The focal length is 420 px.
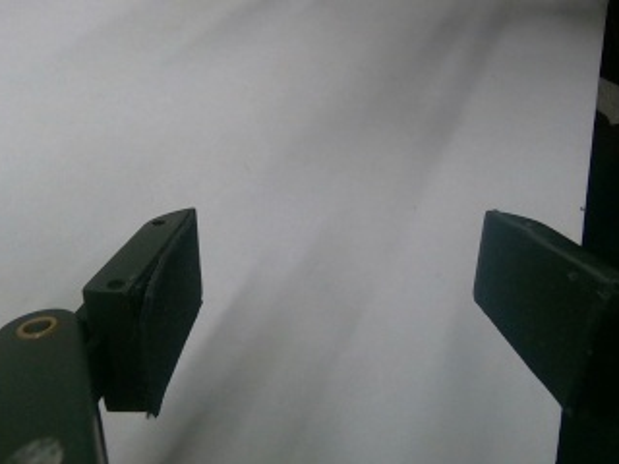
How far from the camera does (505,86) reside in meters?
0.231

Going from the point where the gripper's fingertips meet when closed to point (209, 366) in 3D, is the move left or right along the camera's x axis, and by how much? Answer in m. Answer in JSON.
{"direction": "left", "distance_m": 0.036}

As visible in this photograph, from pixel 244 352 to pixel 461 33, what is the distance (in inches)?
8.85

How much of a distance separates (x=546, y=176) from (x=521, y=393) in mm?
107

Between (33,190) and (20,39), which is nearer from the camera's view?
(33,190)

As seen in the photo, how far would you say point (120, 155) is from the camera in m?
0.156

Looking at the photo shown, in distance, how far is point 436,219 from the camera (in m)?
0.171

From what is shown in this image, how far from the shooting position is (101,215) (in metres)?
0.142

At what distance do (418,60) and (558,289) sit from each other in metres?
0.183

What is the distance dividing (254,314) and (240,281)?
1.2 cm

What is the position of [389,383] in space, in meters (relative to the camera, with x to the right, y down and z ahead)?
(0.025, 0.047, 0.132)

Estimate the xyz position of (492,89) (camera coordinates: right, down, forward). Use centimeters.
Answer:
(9.7, -7.6, 22.6)

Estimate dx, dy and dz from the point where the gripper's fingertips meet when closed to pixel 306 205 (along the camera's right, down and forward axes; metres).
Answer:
(-0.007, -0.012, 0.049)

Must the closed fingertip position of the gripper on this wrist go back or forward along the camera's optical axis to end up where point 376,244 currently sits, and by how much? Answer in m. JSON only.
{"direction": "forward", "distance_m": 0.047}

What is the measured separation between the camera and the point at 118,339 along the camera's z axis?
6.6 centimetres

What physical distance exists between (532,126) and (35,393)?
0.234 metres

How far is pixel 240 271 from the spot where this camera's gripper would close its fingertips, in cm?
4.3

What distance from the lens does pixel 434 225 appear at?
16.9cm

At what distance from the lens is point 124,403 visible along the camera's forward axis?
0.231 feet

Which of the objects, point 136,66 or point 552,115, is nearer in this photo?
point 136,66

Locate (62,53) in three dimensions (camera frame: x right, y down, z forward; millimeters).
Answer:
(-107, -78, 178)

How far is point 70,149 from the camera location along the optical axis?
15.3 centimetres

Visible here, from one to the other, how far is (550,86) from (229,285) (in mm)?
216

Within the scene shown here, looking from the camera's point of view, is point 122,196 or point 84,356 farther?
point 122,196

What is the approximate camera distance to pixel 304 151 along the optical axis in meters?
0.176

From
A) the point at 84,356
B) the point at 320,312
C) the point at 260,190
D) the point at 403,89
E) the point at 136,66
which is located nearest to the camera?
the point at 84,356

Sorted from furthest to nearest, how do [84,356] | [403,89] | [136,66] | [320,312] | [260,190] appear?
[403,89] → [136,66] → [260,190] → [320,312] → [84,356]
